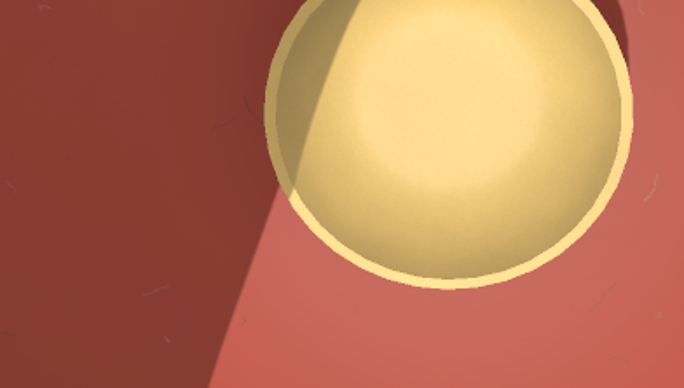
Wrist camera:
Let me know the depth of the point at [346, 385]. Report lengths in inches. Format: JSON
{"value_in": 14.0}
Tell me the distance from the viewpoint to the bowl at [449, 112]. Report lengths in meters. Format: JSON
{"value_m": 0.313}
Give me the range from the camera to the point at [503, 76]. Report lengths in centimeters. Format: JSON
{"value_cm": 30.7}
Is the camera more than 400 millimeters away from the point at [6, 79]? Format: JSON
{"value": false}
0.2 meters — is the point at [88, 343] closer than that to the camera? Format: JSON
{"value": false}
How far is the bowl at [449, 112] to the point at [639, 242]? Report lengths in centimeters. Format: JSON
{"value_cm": 6.9}
